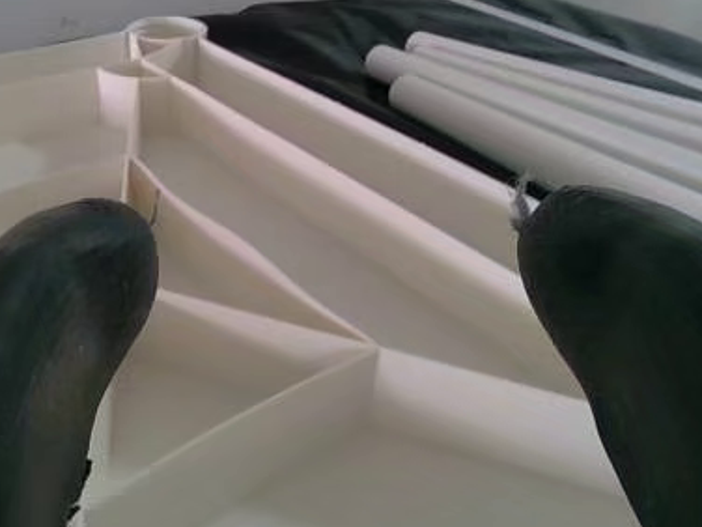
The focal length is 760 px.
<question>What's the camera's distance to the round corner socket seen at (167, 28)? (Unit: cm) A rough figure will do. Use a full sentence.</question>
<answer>The camera sees the round corner socket seen at (167, 28) at a depth of 53 centimetres.</answer>
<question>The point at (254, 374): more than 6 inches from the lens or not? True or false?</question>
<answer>true</answer>
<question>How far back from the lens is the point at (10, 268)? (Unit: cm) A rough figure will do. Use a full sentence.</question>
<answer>From the lens, the point at (10, 268) is about 7 centimetres away.</answer>
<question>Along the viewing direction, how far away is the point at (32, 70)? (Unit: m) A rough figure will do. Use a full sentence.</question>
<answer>From the lens, the point at (32, 70) is about 0.45 metres away.</answer>
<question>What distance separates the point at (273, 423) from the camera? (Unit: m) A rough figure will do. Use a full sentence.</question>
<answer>In camera coordinates, the point at (273, 423) has a depth of 0.23 metres.</answer>
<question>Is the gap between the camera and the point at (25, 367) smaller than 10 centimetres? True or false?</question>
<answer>true</answer>
